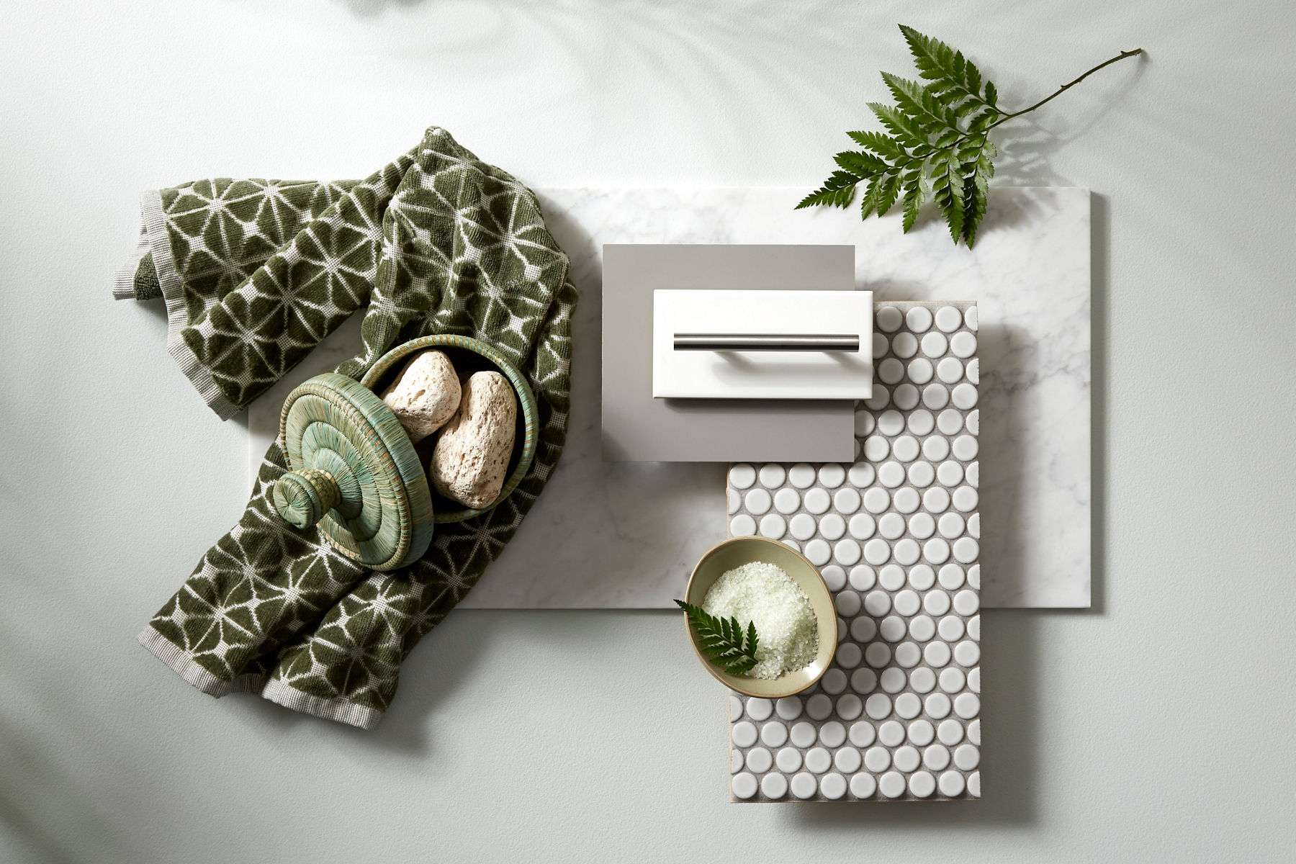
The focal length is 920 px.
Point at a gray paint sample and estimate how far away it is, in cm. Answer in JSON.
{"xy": [712, 417], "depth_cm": 68.5}
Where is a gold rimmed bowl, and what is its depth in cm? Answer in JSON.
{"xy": [806, 585], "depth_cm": 67.2}
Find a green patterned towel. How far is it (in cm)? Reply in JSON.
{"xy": [268, 324], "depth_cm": 68.3}
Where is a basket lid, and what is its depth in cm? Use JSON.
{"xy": [354, 474], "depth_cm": 60.4}
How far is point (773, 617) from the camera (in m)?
0.65
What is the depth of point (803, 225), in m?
0.72
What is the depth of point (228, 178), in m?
0.72
